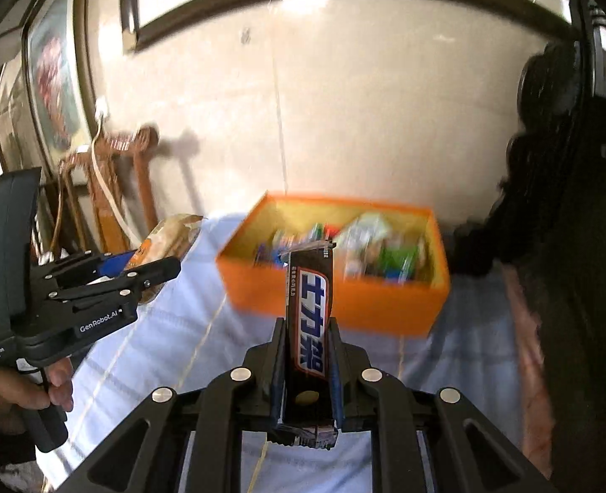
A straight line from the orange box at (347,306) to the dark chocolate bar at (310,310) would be 26.1 centimetres long.
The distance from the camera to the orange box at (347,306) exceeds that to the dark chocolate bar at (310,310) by 24.7 centimetres.
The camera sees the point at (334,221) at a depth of 53.0 centimetres.
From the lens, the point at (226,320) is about 42.2 centimetres away.
